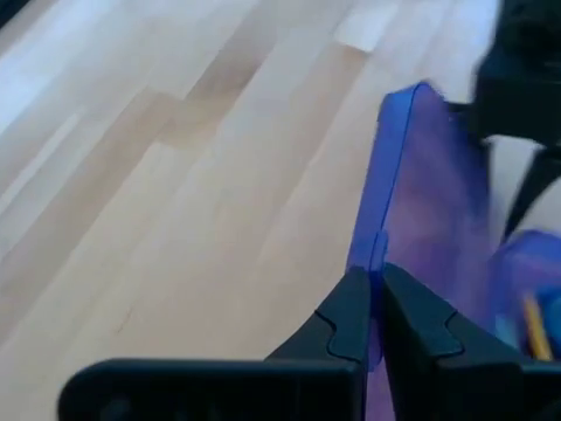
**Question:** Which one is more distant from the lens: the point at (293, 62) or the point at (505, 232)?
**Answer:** point at (293, 62)

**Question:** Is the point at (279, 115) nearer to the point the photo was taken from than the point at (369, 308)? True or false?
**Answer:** False.

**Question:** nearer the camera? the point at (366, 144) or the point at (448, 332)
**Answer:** point at (448, 332)

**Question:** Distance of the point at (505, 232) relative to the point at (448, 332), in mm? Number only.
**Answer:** 244

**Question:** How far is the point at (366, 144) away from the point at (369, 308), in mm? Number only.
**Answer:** 275

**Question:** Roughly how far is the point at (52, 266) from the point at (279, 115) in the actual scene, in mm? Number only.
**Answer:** 232

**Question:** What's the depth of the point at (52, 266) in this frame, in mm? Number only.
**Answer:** 330

